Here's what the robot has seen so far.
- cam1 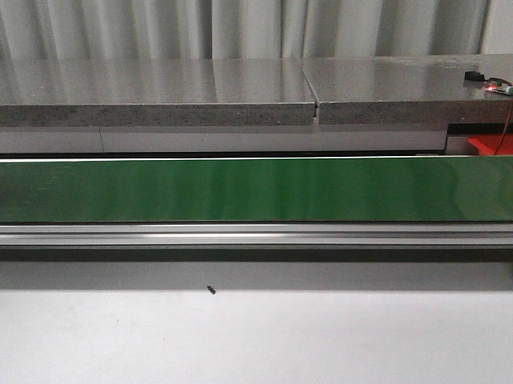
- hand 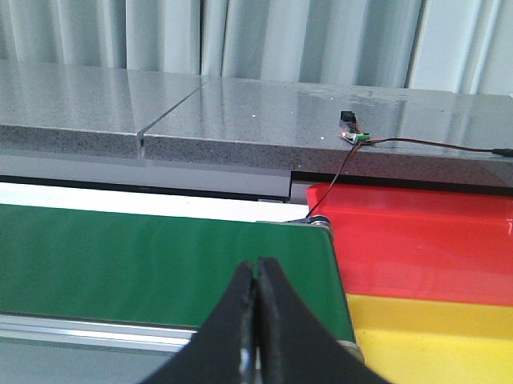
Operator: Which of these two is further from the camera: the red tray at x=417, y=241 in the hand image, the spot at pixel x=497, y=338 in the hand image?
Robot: red tray at x=417, y=241 in the hand image
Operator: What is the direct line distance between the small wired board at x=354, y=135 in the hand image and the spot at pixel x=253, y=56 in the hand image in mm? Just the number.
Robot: 683
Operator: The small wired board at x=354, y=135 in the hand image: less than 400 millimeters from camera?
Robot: No
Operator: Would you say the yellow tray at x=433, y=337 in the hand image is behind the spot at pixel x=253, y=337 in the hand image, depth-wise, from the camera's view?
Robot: Yes
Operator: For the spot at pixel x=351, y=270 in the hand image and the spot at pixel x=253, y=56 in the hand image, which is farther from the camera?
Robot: spot at pixel x=253, y=56 in the hand image
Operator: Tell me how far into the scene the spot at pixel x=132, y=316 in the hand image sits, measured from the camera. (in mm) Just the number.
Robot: 274
